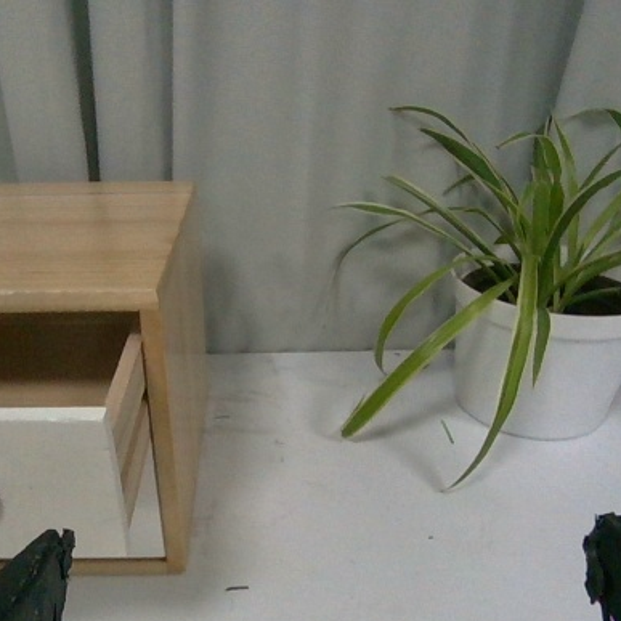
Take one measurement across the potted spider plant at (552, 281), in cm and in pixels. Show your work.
Real size ≈ 28.7 cm
Edge pixels: (552, 437), (553, 120)
Apparent size = √((553 - 552)² + (437 - 120)²) = 317 px
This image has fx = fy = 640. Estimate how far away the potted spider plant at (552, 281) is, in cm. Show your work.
Depth = focal length · real size / apparent size = 640 · 28.7 / 317 = 57.9 cm
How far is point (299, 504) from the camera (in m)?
0.50
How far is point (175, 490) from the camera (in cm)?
40.1
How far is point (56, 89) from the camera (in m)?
0.55
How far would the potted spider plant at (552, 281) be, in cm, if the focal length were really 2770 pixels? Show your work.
Depth = focal length · real size / apparent size = 2770 · 28.7 / 317 = 250.8 cm
